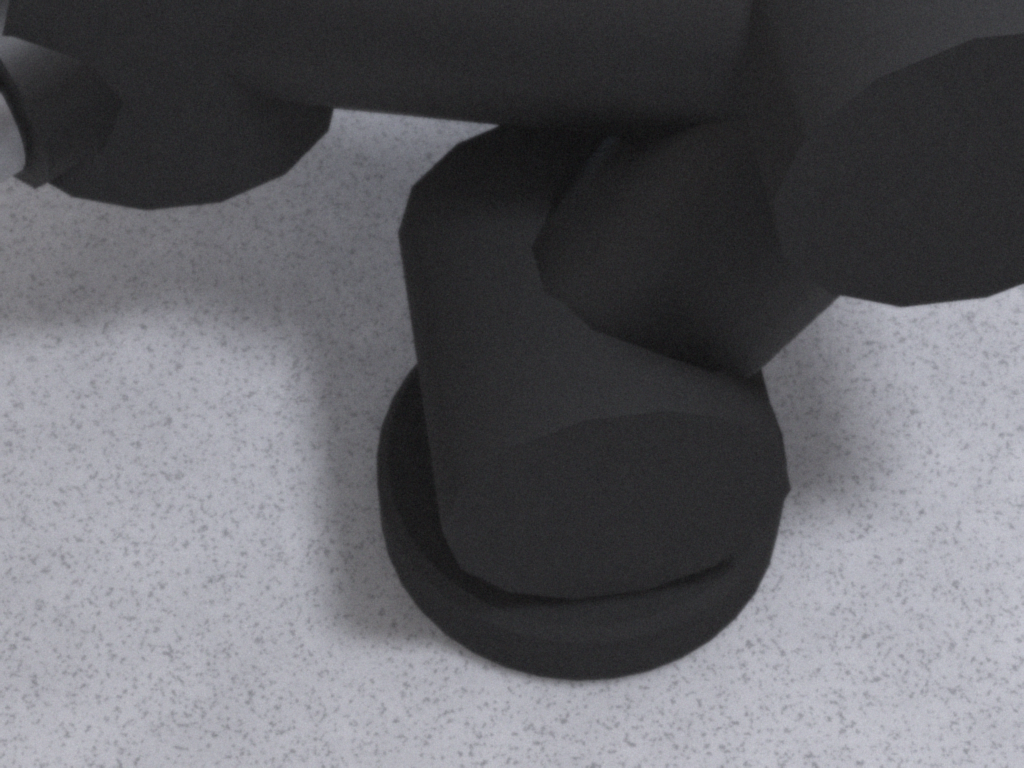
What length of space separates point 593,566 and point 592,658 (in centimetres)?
4.2

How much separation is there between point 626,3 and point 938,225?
0.100 metres

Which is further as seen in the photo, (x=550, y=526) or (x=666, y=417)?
(x=550, y=526)

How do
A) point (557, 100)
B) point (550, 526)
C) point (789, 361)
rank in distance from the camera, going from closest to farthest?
point (557, 100), point (550, 526), point (789, 361)

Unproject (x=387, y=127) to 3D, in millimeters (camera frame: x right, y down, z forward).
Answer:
(-50, -102, 855)

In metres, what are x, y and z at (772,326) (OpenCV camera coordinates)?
(0.074, -0.016, 0.610)

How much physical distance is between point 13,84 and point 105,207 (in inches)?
8.63

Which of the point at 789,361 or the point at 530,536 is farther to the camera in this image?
the point at 789,361

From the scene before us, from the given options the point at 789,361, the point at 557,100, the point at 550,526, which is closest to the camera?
the point at 557,100

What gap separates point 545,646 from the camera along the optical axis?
2.280ft

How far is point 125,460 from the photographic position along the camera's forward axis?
2.514 feet

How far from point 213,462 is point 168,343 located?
5.6 cm

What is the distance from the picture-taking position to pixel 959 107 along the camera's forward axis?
51.4cm

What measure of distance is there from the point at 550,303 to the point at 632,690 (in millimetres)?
156

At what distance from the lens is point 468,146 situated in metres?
0.671

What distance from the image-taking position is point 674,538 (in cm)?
66.6

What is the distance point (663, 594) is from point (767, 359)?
10.4 cm

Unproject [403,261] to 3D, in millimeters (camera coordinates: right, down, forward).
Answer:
(-35, -40, 698)

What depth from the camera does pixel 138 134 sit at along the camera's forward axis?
65.1 cm

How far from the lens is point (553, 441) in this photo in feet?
2.001

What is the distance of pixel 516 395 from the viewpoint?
61.8 cm

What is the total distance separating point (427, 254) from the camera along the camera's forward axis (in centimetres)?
67.0
